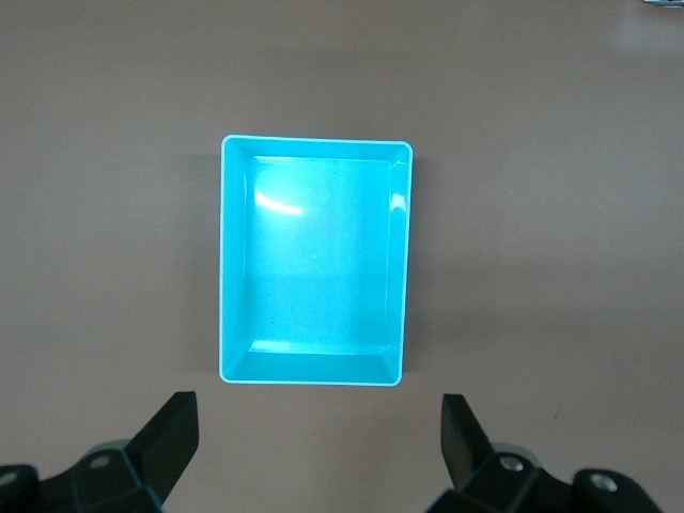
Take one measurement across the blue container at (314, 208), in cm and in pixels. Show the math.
Physical span ≈ 32.4 cm
Edges: (310, 382), (317, 139)
Span in the image = √((317 − 310)² + (382 − 139)²) = 243 px
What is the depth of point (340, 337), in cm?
64.9
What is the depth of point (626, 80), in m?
0.631
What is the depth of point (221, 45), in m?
0.602
